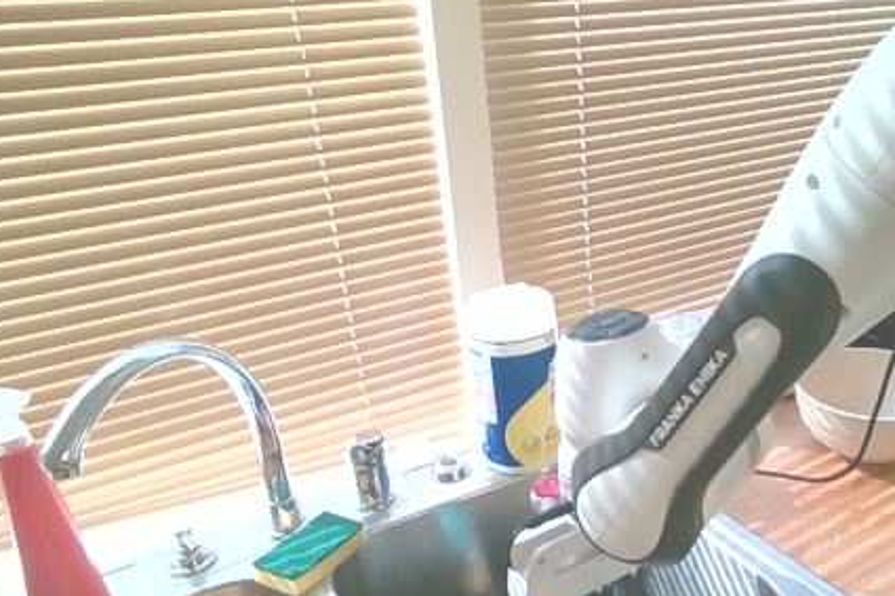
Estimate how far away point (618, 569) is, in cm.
75.5
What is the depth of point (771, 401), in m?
0.49
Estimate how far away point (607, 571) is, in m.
0.75
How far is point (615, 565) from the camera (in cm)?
75.2
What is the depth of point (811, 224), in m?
0.47
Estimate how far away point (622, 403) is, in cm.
64.9
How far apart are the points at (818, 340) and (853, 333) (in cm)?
3.1
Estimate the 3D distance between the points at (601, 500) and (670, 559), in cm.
6.2
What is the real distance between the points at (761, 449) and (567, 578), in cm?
21.2
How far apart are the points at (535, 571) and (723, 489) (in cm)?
19.6
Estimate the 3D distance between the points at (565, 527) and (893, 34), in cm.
45.7
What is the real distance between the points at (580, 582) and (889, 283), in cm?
39.9
